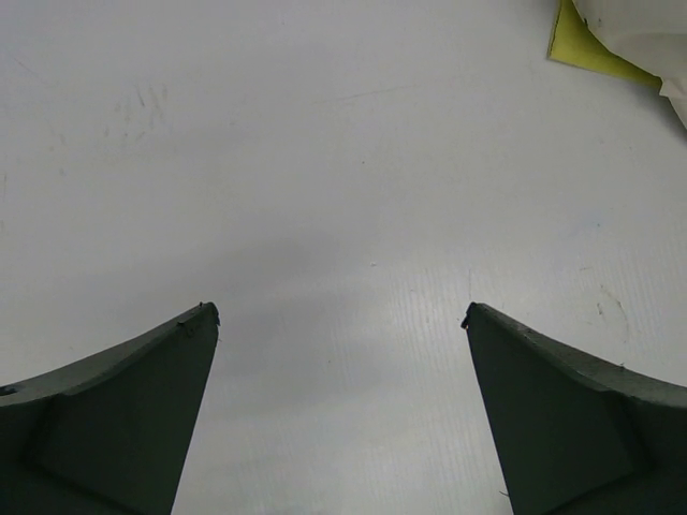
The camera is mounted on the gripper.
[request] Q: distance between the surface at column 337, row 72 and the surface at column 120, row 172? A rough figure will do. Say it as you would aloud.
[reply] one hundred ninety-five millimetres
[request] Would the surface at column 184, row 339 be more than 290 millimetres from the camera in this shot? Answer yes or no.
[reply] no
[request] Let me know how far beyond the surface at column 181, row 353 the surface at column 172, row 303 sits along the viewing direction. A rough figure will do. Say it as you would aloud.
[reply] two hundred thirteen millimetres
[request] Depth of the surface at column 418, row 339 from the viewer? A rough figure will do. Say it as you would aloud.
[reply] three hundred twenty-nine millimetres
